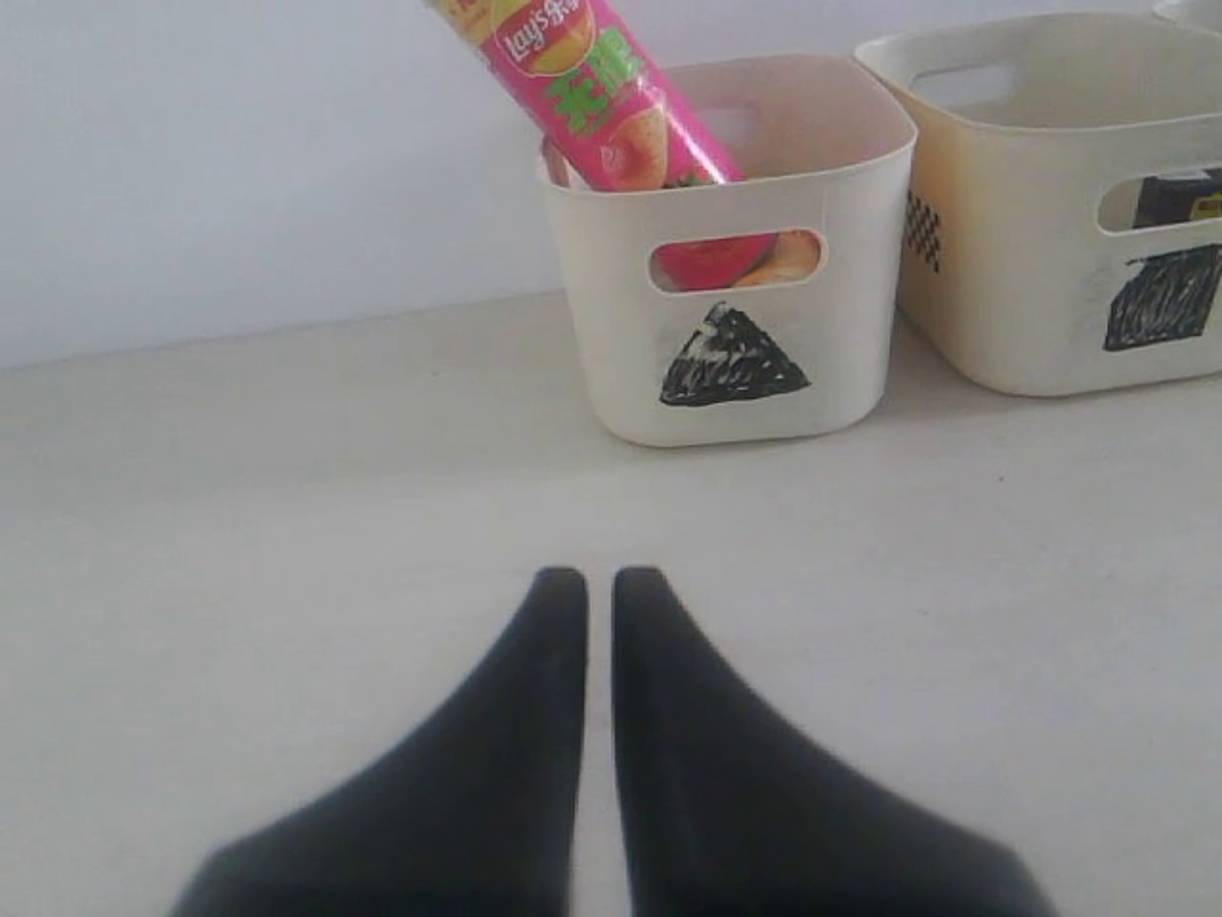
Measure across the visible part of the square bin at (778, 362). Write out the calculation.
Real size ≈ 15.5 cm
Opposite edges: (562, 266), (899, 237)
Size in pixels = √((899 - 562)² + (266 - 237)²) = 338 px
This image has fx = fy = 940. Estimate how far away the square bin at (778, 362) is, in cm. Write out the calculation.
Distance from the camera = focal length × real size / size in pixels = 940 × 15.5 / 338 = 43.1 cm
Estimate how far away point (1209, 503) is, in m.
0.401
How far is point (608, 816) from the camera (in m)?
0.303
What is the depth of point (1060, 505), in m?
0.412
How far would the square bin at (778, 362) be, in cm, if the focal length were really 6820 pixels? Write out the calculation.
Distance from the camera = focal length × real size / size in pixels = 6820 × 15.5 / 338 = 312.8 cm
